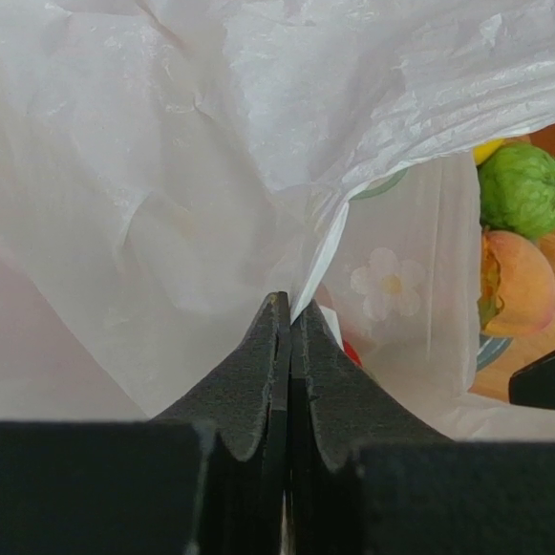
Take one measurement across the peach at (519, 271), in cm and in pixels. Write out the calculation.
True span ≈ 6.9 cm
Endpoints: (519, 336), (520, 236)
Span in pixels = √((520 - 519)² + (336 - 236)²) = 100 px
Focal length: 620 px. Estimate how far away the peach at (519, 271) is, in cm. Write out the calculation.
Distance = focal length × true span / span in pixels = 620 × 6.9 / 100 = 42.8 cm
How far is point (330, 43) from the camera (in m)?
0.182
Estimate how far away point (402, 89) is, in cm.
16.3
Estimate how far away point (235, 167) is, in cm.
18.2
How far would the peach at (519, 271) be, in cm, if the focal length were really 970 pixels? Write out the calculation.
Distance = focal length × true span / span in pixels = 970 × 6.9 / 100 = 66.9 cm
